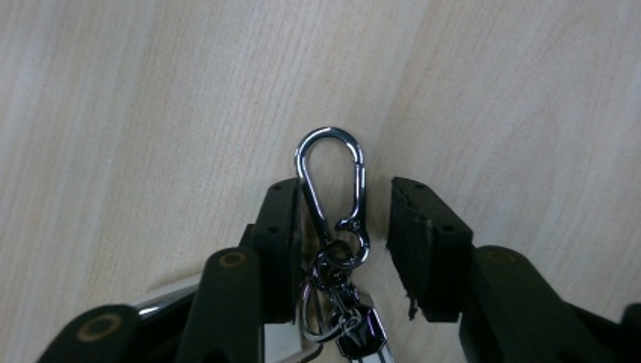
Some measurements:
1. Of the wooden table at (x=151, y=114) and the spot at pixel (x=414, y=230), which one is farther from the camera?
The wooden table at (x=151, y=114) is the more distant one.
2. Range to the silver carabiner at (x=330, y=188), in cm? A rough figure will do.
11 centimetres from the camera.
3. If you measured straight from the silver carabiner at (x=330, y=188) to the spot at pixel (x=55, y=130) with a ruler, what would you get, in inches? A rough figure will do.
Estimated: 4 inches.
